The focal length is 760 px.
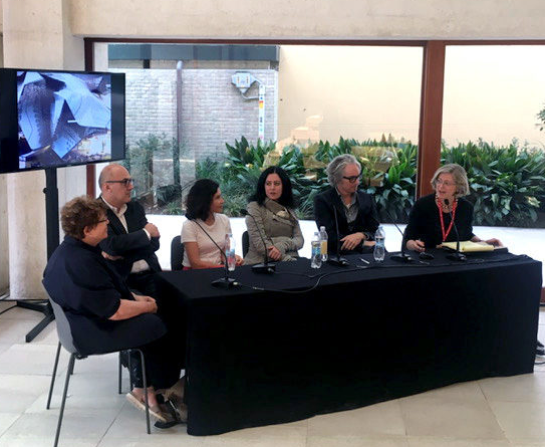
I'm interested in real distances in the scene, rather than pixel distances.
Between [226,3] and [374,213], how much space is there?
219cm

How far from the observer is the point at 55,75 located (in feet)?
18.5

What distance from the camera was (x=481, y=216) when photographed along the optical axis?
273 inches

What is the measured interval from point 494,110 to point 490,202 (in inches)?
32.4

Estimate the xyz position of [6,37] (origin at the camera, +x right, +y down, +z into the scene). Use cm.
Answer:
(-226, -158, 649)

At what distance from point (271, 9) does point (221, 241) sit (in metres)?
2.26

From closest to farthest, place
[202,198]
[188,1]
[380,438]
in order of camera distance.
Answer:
[380,438]
[202,198]
[188,1]

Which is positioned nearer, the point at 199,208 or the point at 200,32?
the point at 199,208

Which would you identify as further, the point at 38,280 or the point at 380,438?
the point at 38,280

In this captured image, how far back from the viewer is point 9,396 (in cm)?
464

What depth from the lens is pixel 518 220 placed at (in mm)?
6938

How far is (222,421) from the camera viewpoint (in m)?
4.12

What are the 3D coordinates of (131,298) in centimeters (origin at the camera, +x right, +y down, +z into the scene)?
(-78, 42, 422)

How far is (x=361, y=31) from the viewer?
6436 mm

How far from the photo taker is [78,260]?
12.5 ft

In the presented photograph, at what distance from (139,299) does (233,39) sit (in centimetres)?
315

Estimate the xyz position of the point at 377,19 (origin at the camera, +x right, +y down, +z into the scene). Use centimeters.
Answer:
(89, -171, 642)

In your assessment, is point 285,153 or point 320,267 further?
point 285,153

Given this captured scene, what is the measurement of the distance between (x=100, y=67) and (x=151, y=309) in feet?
11.6

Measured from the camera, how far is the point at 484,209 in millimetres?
6944

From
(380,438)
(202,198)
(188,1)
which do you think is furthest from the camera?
(188,1)

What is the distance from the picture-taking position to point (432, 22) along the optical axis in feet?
21.1

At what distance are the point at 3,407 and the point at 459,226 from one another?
336cm
